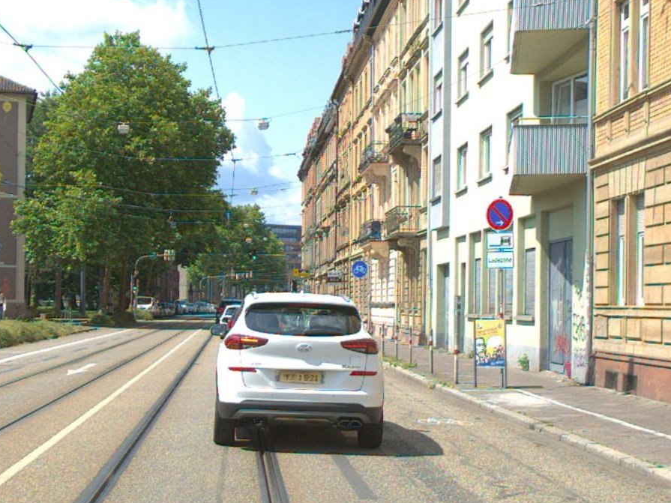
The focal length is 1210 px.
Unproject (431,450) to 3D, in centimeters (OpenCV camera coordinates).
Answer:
(105, 208, 1326)

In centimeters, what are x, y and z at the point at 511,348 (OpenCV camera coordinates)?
(448, 238, 3099)

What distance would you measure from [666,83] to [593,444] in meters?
8.11

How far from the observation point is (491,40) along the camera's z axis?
114 feet

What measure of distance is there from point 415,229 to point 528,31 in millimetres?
23440

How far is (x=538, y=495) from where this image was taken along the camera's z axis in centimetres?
1002

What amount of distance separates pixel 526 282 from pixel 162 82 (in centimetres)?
4906

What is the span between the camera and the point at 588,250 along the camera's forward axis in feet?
79.6

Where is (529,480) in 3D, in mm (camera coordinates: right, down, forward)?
(1761, 1985, 11035)

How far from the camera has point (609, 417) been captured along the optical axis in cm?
1690

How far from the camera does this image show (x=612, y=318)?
22.8 m

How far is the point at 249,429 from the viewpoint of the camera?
507 inches

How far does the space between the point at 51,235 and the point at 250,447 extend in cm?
6206

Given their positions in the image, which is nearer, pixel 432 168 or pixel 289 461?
pixel 289 461

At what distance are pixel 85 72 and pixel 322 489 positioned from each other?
218ft

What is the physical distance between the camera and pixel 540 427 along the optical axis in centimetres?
1642

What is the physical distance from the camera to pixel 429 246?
4363 cm

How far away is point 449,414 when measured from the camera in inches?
705

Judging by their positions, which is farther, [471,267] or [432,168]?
[432,168]

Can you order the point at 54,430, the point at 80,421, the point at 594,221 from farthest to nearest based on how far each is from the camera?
the point at 594,221 > the point at 80,421 > the point at 54,430

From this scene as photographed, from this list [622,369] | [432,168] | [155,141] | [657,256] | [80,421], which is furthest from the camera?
[155,141]

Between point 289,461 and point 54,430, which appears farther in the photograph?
point 54,430

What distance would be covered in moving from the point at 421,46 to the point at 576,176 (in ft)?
70.7
